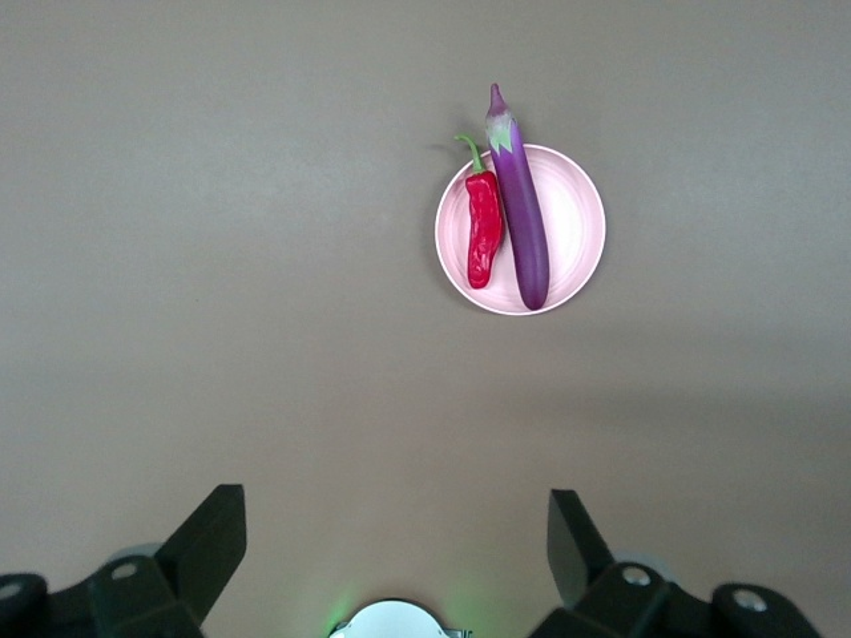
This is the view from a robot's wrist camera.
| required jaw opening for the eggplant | 0.040 meters |
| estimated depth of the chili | 0.597 meters |
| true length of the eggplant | 0.257 meters |
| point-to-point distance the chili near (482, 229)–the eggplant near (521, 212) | 0.050 meters |
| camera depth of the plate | 0.617 meters |
